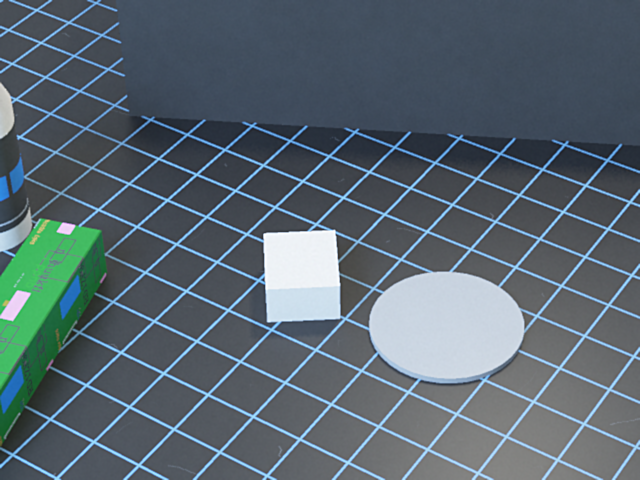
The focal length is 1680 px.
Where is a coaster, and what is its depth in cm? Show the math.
Pixel: (446, 327)
Edges: (369, 327), (523, 327)
Size in the image = 523 − 369 = 154 px
True size ≈ 9.6 cm
Depth = focal length × true size ÷ size in the image = 1680 × 9.6 ÷ 154 = 104.7 cm
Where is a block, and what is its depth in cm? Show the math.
Pixel: (301, 276)
Edges: (266, 277), (338, 274)
Size in the image = √((338 − 266)² + (277 − 274)²) = 72 px
True size ≈ 4.5 cm
Depth = focal length × true size ÷ size in the image = 1680 × 4.5 ÷ 72 = 105.0 cm
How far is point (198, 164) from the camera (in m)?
1.180
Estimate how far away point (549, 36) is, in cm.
113.7
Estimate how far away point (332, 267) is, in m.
1.053
